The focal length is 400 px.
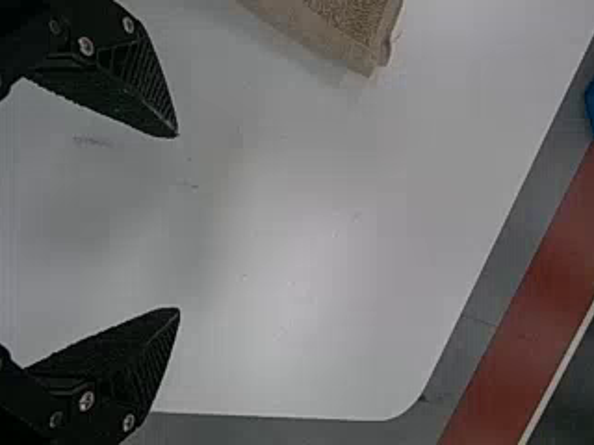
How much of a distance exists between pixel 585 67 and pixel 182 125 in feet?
6.473

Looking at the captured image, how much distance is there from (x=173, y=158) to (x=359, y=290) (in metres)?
0.160

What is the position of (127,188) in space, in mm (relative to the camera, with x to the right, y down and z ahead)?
(-84, -17, 208)

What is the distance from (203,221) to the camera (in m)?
0.230

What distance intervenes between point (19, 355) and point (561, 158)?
6.650ft

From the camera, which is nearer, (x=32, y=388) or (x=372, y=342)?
(x=32, y=388)

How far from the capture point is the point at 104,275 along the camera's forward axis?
0.706 ft

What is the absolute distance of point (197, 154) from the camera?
0.715 feet

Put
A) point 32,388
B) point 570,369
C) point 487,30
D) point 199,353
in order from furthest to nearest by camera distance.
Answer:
point 570,369 → point 487,30 → point 199,353 → point 32,388

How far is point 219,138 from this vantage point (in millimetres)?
221

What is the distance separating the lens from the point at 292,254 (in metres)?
0.262

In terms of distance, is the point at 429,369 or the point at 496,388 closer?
the point at 429,369

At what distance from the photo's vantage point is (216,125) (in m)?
0.218

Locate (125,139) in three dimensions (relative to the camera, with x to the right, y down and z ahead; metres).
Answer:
(-0.082, -0.040, 0.201)

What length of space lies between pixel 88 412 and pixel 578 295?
2655mm

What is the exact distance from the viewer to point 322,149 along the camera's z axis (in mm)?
250

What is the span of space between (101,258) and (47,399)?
11.1cm

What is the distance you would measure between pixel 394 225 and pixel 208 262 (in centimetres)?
13.6

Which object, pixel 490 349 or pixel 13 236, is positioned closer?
pixel 13 236

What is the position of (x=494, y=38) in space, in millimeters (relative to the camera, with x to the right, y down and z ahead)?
(147, -138, 286)

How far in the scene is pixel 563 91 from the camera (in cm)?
33.7

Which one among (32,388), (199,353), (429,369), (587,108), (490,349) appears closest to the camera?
(32,388)

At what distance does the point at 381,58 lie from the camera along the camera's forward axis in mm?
238
